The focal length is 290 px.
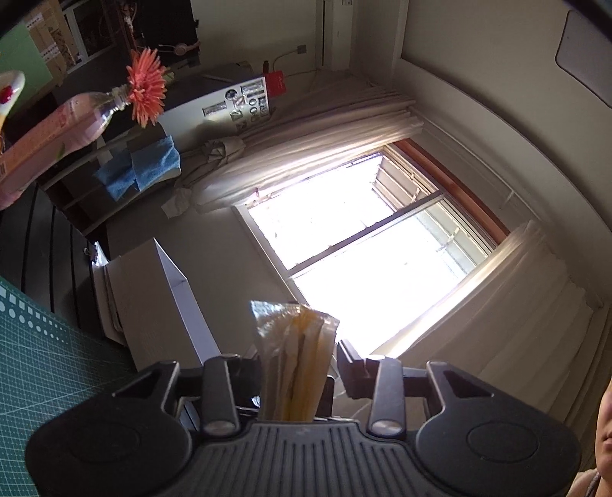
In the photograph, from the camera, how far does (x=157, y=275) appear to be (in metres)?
0.465

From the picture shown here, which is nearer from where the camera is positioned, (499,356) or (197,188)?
(499,356)

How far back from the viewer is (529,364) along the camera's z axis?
1037 millimetres

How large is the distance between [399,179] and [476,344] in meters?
1.466

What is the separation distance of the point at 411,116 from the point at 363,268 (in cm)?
135.0

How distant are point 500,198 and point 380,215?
90.2 cm

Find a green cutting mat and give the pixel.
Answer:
(38,367)

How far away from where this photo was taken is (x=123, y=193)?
104.4 centimetres

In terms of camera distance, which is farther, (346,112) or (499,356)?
(346,112)

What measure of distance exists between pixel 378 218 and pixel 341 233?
31.1 cm

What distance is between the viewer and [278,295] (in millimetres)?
1321

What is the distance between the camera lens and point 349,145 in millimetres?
1728

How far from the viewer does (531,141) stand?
4.063 feet

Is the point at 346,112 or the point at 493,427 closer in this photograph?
the point at 493,427

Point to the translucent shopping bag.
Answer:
(295, 352)

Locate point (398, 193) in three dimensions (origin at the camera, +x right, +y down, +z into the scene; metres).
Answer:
(0.736, -0.657, 2.065)

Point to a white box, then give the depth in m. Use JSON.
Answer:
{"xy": [153, 306], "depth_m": 0.442}

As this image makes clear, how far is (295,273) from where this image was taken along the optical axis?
4.786 feet

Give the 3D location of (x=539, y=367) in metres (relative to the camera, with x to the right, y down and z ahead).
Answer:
(1.198, 0.457, 1.019)

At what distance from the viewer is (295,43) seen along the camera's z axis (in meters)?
1.721
